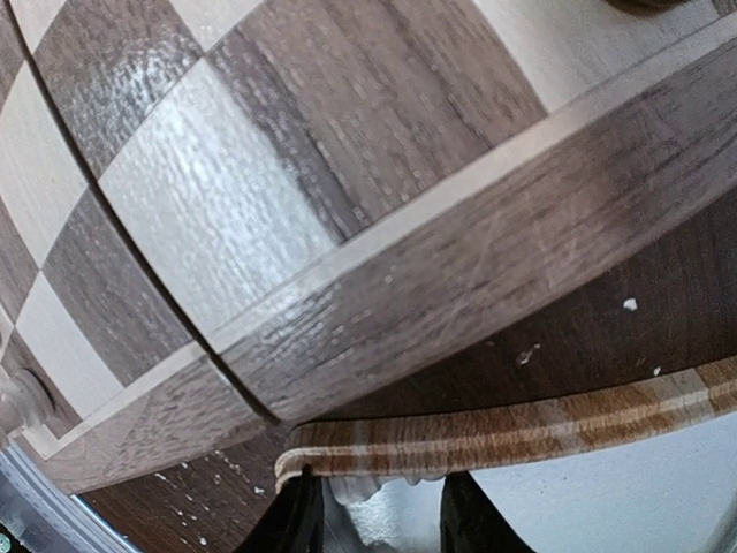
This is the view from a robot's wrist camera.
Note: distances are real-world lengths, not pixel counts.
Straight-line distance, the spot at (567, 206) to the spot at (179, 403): 7 centimetres.
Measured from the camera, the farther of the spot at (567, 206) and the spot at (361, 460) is the spot at (361, 460).
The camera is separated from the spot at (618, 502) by 9 centimetres.
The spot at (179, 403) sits 6 centimetres from the camera.
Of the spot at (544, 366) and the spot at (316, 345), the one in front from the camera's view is the spot at (316, 345).
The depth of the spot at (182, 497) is 12 centimetres.
